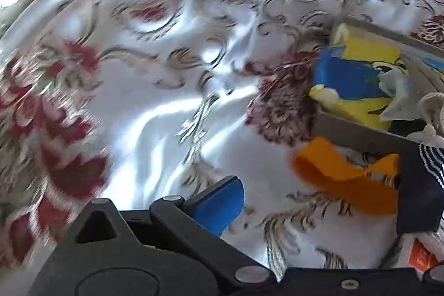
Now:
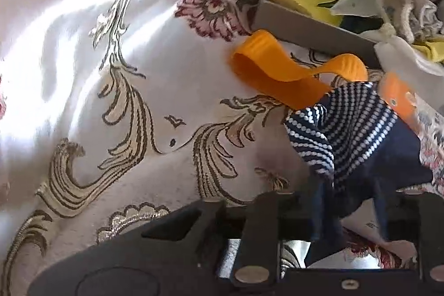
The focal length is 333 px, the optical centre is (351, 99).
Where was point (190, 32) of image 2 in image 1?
[259, 138]
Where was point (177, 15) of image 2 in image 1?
[247, 123]
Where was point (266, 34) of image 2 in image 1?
[323, 140]
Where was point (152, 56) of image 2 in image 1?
[227, 156]
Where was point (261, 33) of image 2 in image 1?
[318, 139]
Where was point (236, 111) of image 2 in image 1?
[299, 204]
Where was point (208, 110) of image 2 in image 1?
[276, 201]
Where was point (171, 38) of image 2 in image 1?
[243, 142]
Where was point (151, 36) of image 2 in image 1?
[226, 140]
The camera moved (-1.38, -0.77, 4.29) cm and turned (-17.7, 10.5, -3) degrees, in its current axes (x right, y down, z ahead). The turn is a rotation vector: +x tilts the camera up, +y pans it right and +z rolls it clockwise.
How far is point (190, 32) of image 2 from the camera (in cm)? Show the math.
In image 1: (259, 138)
Lens distortion: too large to triangulate
Depth by eye ≈ 22.6 cm
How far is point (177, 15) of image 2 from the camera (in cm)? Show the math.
In image 1: (247, 123)
Lens distortion: too large to triangulate
Depth by eye ≈ 22.6 cm
